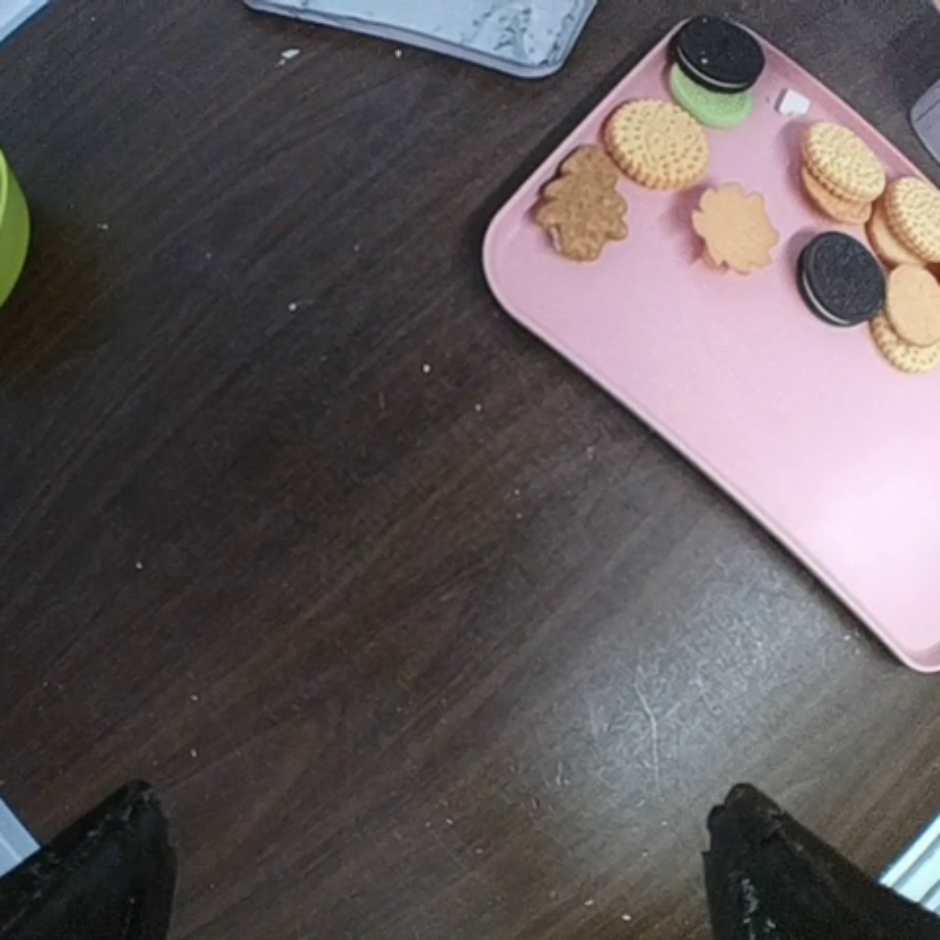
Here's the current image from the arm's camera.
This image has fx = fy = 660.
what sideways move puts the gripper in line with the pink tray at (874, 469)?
8.0 in right
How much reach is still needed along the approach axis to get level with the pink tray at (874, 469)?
7.2 in
